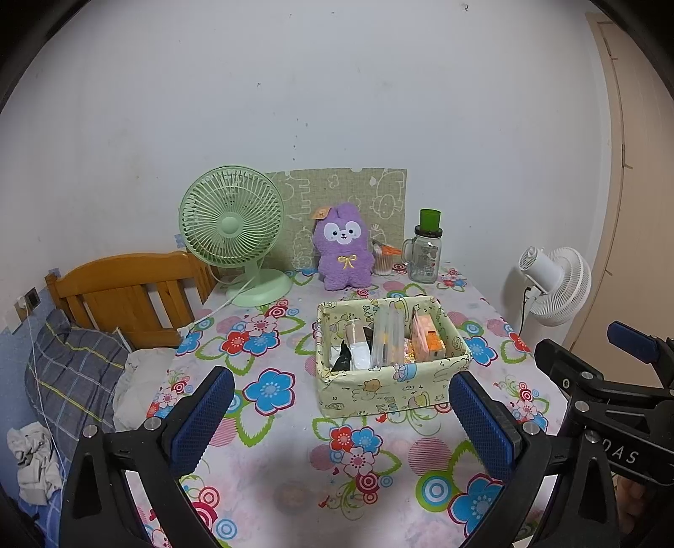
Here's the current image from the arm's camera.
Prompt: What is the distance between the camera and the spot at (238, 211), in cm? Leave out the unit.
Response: 43.9

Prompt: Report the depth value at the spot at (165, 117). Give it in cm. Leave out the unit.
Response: 46.9

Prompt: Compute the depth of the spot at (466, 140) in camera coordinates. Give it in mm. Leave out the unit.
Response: 588

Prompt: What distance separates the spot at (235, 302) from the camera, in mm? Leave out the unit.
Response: 594

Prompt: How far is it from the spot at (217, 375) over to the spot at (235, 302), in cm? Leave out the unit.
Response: 53.4

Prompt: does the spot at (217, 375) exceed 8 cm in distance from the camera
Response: yes

